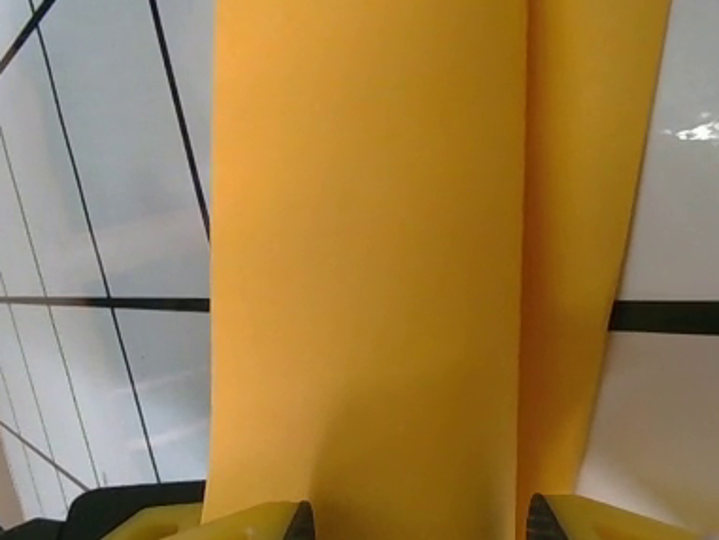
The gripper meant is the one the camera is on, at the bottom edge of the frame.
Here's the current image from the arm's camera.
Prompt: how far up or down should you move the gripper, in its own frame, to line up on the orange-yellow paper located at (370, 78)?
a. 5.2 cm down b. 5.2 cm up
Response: b

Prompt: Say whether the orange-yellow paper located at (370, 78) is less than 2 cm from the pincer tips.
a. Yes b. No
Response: b

